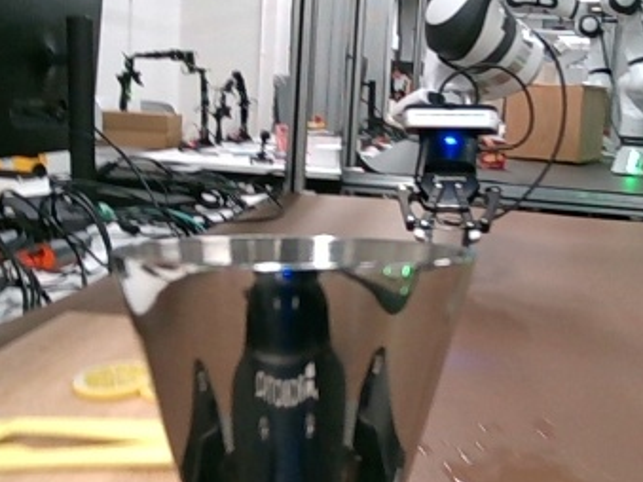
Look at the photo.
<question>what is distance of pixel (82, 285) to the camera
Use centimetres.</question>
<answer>It's roughly 86.4 centimetres from the lens.</answer>
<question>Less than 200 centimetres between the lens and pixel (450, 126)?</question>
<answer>Yes.</answer>
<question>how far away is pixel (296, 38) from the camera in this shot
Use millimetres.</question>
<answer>The camera is 1597 millimetres from pixel (296, 38).</answer>
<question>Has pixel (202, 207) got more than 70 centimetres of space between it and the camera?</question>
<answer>Yes.</answer>
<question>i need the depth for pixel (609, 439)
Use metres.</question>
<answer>Approximately 0.518 metres.</answer>
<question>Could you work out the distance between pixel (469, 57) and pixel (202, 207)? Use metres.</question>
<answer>About 0.787 metres.</answer>
